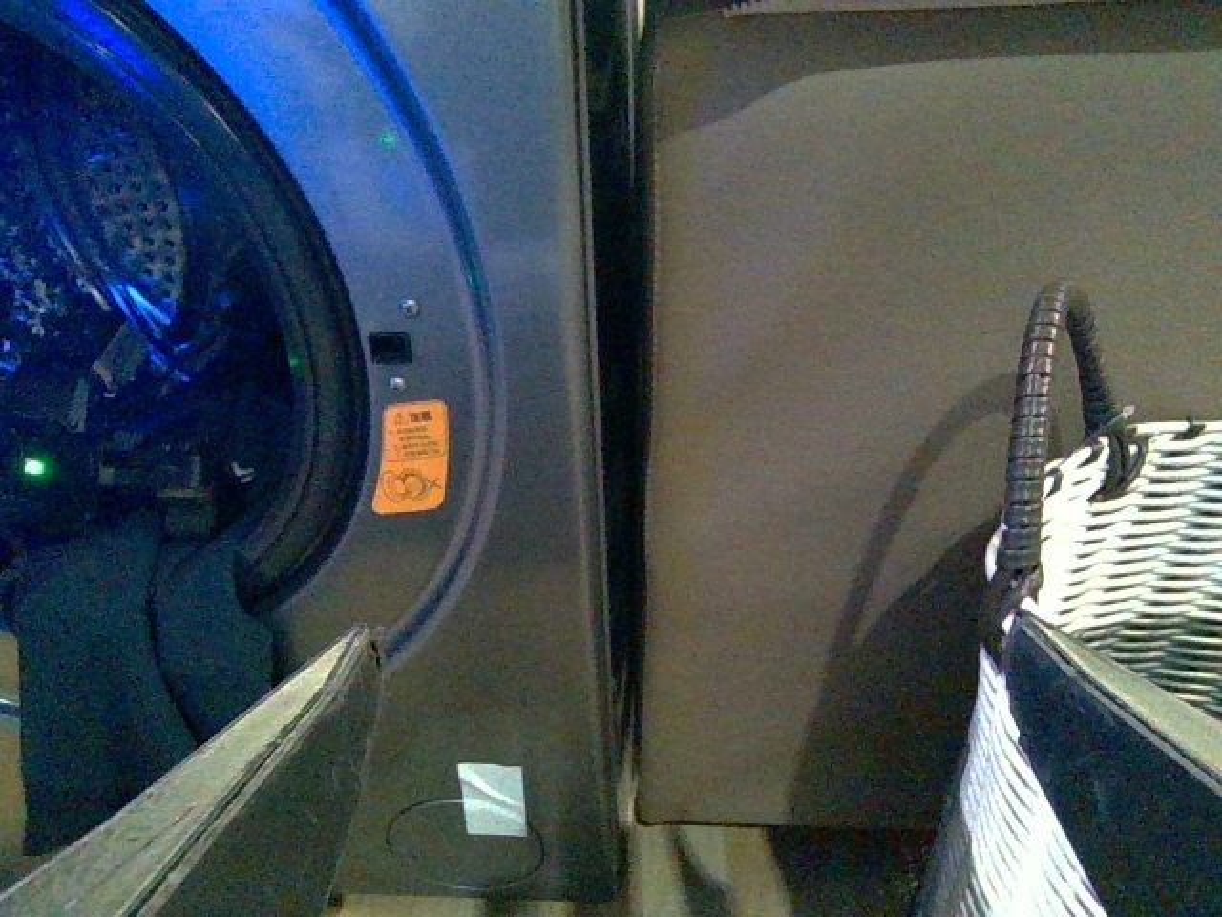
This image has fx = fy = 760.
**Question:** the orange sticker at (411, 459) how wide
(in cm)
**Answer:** ~3.2 cm

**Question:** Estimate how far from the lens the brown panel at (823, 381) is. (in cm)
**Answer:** ~31.5 cm

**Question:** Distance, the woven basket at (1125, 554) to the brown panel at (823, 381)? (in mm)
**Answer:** ~151 mm

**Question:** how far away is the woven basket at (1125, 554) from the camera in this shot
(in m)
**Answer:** ~0.322 m

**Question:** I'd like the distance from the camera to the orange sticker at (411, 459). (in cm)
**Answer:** ~33.8 cm

